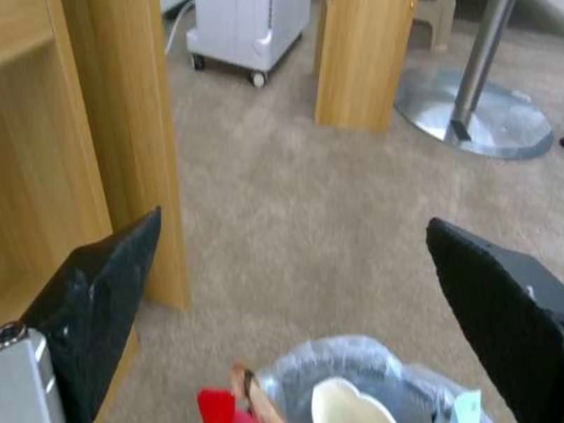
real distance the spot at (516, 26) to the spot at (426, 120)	1375 mm
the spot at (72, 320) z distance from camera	73 mm
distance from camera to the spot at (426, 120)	1117 mm
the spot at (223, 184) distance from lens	840 mm
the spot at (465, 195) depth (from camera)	900 mm
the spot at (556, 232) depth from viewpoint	850 mm
